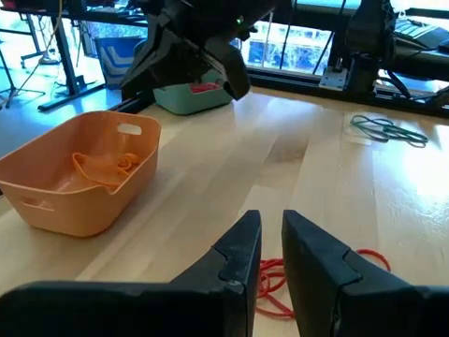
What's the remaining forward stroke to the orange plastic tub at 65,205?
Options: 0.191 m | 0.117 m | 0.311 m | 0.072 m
0.117 m
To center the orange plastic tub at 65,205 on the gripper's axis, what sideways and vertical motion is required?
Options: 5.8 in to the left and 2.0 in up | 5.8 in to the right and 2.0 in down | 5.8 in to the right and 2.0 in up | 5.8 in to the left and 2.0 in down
5.8 in to the left and 2.0 in down
